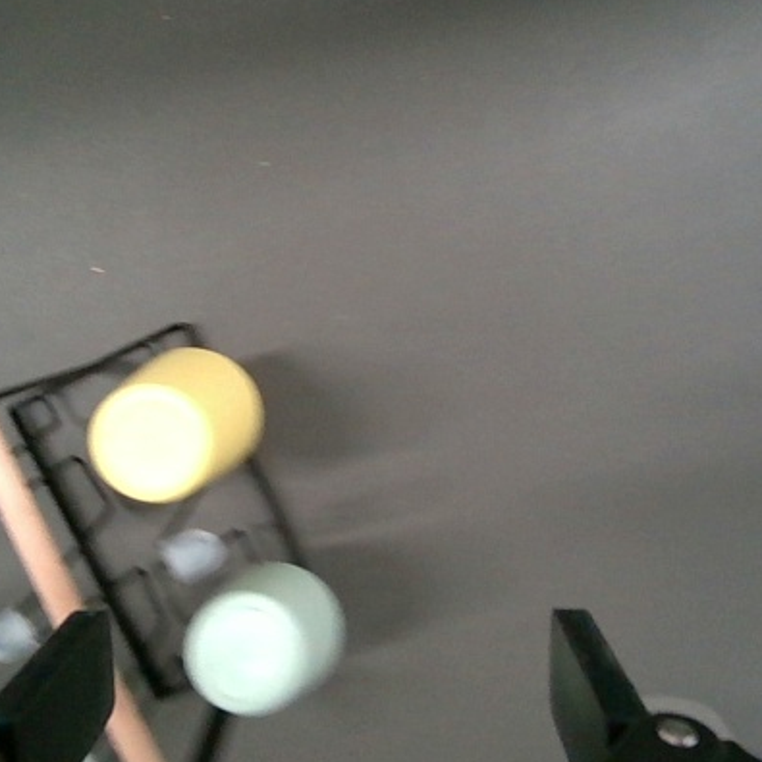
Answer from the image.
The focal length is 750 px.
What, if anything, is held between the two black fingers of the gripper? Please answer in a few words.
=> Nothing appears to be held.
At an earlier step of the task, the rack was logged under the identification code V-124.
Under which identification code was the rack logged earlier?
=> The rack was logged under the identification code V-124.
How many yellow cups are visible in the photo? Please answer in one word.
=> One
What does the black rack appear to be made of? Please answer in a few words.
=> Dark metal wire
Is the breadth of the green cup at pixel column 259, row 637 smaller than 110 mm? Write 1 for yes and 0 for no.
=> 1
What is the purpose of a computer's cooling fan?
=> A cooling fan moves air through a computer to carry heat away from its components.
